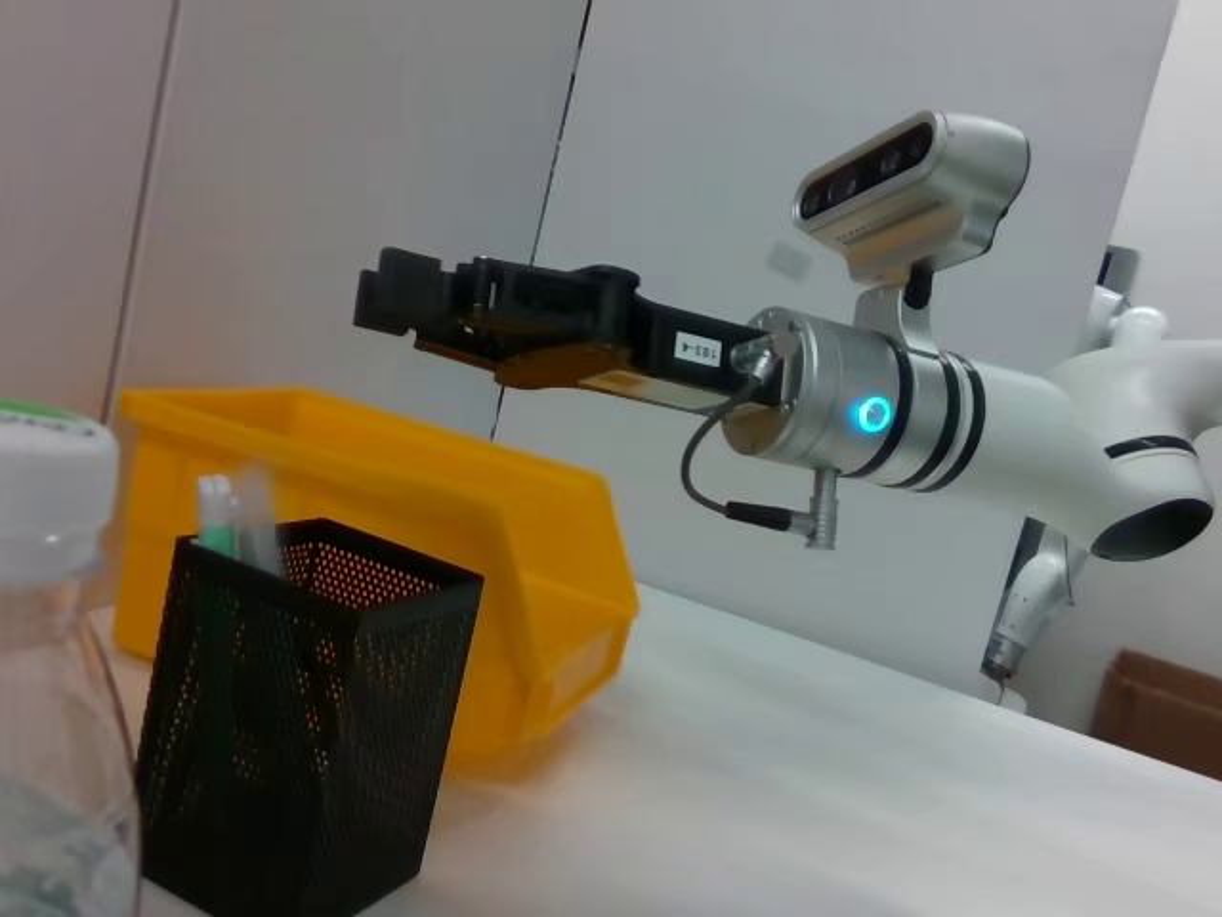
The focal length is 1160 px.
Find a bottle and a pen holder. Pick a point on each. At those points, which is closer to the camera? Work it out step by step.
Bottle: at (69, 820), depth ≈ 16.5 cm
Pen holder: at (302, 692), depth ≈ 33.9 cm
Compare the depths: 16.5 < 33.9
Closer to the camera: bottle
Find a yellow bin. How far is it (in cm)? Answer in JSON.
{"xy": [524, 520], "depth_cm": 59.2}
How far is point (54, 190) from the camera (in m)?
0.515
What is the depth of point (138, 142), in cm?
55.0
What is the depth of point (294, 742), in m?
0.341
